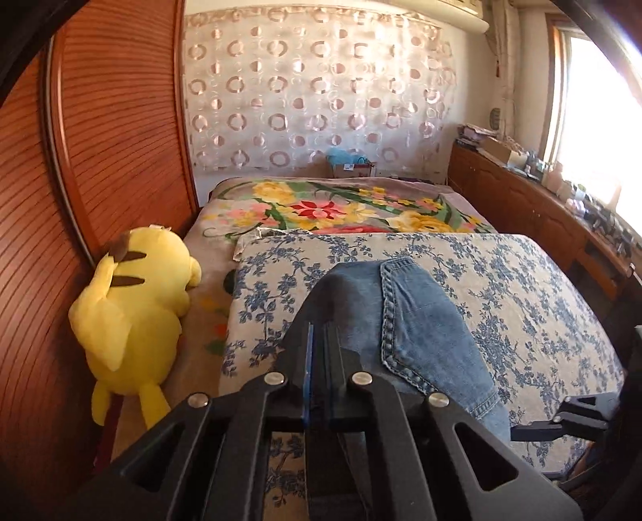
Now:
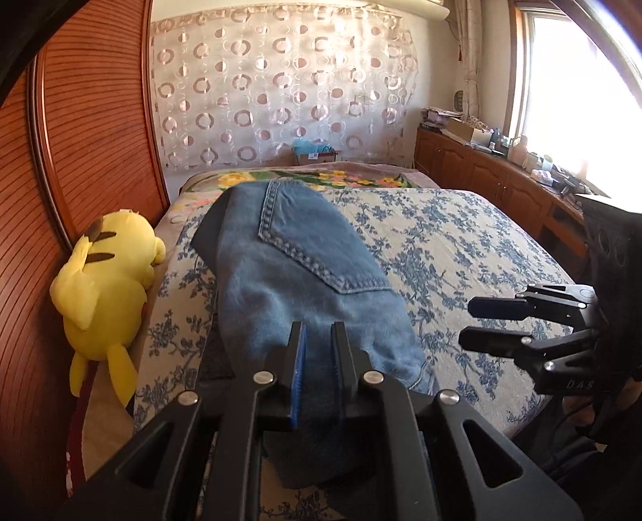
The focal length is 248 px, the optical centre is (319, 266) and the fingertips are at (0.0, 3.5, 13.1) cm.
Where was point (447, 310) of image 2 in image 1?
[519, 388]
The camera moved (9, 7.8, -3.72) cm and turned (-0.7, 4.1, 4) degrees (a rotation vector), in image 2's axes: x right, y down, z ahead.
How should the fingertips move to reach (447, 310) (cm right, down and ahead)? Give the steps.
Match in image 1: (519, 388)
Lens distortion: too large to triangulate
Estimated depth ~ 25.3 cm
Right of the camera ~ 14.7 cm
Down from the camera ~ 5.1 cm
Offset = (right, down, depth) - fingertips = (14.7, 5.1, 25.3) - (0.0, 3.5, 13.1) = (14.7, 1.6, 12.2) cm
Between the fingers? no
